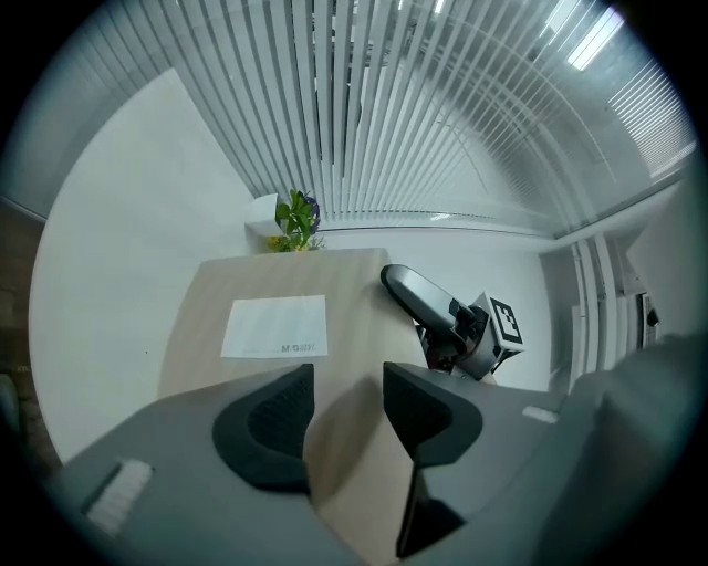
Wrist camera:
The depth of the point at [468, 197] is 44.6 centimeters.
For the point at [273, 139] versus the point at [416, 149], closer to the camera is the point at [273, 139].
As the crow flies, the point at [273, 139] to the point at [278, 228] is 16.5 centimeters.
